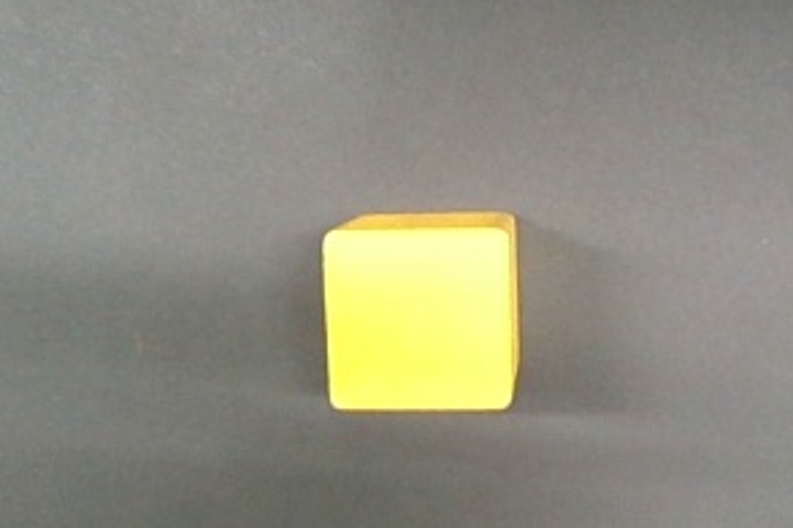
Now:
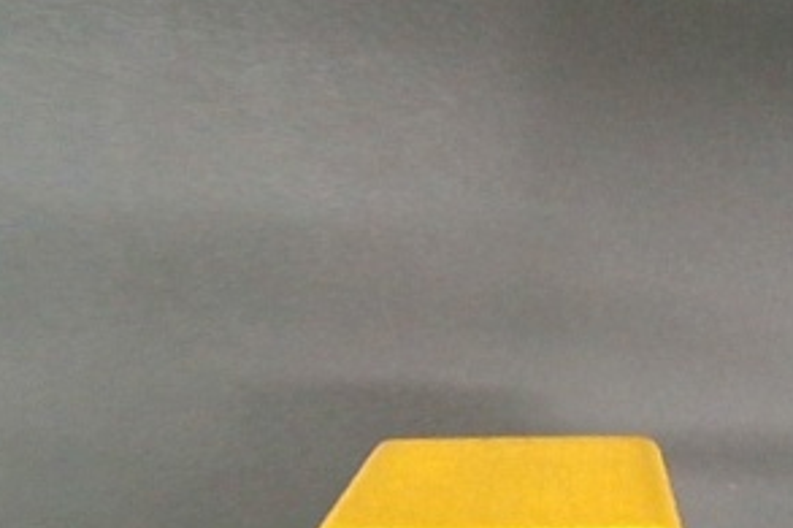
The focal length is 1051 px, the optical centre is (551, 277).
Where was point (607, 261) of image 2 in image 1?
[447, 62]
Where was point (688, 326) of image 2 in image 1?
[516, 118]
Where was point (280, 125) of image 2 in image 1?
out of view
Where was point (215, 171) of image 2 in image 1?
out of view
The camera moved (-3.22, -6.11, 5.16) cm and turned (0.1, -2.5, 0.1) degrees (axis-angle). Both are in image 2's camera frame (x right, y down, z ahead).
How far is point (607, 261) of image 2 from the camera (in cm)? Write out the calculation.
In image 1: (447, 62)
Lens distortion: small
With the camera's turn undone = (447, 62) rotated by (-0.1, 2.5, -0.1) degrees = (493, 65)
Parallax in y = 65 − 261 = -196 px
Pixels from centre = 65 − 277 = -212 px
Depth = (focal length × move down − pixels from centre × move ahead) / parallax = (1051 × (-6.11) − (-212) × 5.16) / (-196) = (-6421.61 − (-1093.92)) / (-196) = -5327.69 / (-196) = 27.2 cm
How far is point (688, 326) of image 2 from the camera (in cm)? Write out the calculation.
In image 1: (516, 118)
Lens distortion: small
With the camera's turn undone = (516, 118) rotated by (-0.1, 2.5, -0.1) degrees = (562, 120)
Parallax in y = 120 − 326 = -206 px
Pixels from centre = 120 − 277 = -157 px
Depth = (focal length × move down − pixels from centre × move ahead) / parallax = (1051 × (-6.11) − (-157) × 5.16) / (-206) = (-6421.61 − (-810.12)) / (-206) = -5611.49 / (-206) = 27.2 cm
